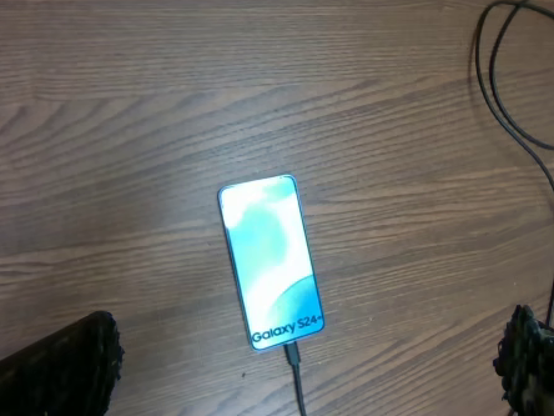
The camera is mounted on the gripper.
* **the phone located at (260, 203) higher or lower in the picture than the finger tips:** higher
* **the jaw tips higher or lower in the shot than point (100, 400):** higher
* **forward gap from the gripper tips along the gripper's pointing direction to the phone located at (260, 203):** 10.8 in
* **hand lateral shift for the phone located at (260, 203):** 2.2 in to the left
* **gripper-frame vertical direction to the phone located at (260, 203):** down
